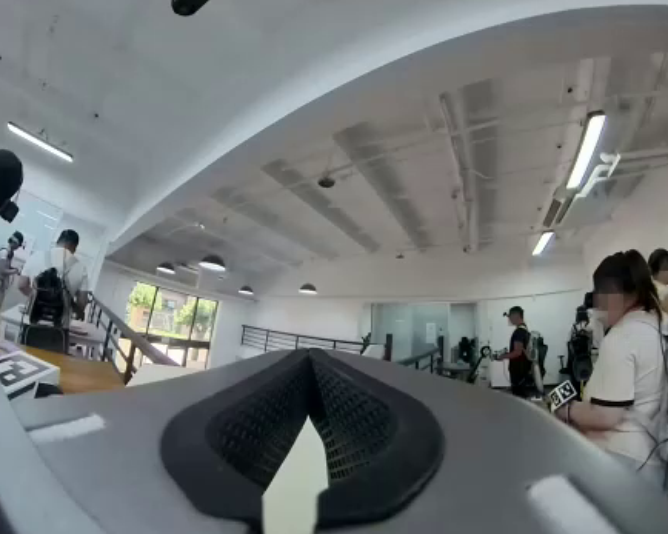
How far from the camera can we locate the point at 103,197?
10.253 ft

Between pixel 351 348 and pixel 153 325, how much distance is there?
6635 millimetres

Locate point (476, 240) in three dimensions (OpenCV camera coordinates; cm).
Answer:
(340.1, -53.8, 514.3)

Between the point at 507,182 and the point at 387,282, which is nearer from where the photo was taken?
the point at 507,182

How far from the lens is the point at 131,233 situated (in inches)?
110.01

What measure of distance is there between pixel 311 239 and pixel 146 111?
5208mm

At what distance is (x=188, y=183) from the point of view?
5.048ft

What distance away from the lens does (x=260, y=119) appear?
1.114 metres

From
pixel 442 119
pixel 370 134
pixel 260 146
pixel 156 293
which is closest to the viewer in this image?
pixel 260 146

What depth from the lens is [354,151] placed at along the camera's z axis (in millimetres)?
3125

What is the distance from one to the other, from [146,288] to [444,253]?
30.929ft

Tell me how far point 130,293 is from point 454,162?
29.839ft

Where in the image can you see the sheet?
[297,487]

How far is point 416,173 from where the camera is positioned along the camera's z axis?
354.2cm

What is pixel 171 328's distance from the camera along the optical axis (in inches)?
276.41

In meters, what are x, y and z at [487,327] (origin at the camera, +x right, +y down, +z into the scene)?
(4.113, 1.698, 5.780)

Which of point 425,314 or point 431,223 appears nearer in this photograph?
point 431,223

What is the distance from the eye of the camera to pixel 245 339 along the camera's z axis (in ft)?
27.184
